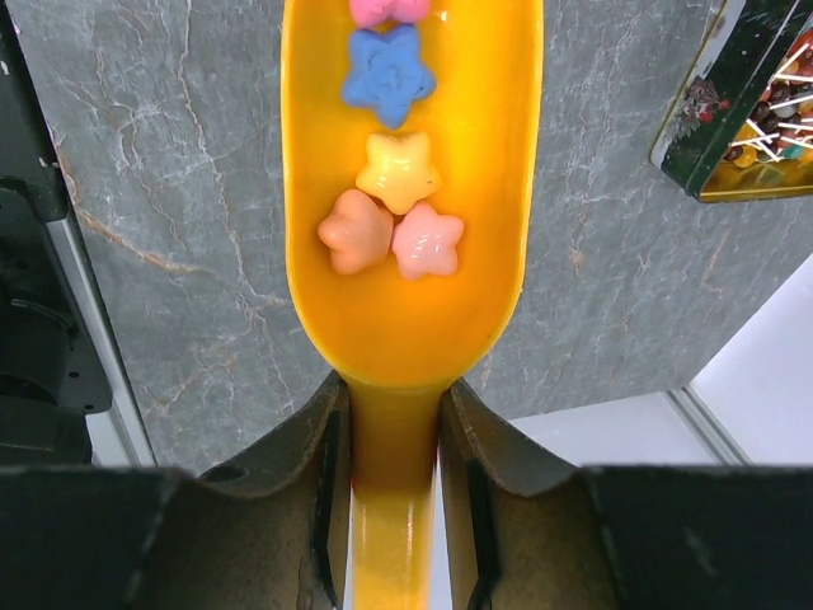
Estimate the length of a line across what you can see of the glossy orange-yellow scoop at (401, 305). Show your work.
True span ≈ 5.3 cm
Opposite edges: (296, 305), (513, 305)
Span in the image = 513 - 296 = 217 px
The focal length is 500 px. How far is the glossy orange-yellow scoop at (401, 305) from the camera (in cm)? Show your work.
Depth = focal length * true span / span in the image = 500 * 5.3 / 217 = 12.2 cm
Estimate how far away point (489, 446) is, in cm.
8.6
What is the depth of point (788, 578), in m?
0.029
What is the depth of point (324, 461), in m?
0.086
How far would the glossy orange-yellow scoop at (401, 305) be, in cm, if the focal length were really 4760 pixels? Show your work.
Depth = focal length * true span / span in the image = 4760 * 5.3 / 217 = 116.3 cm
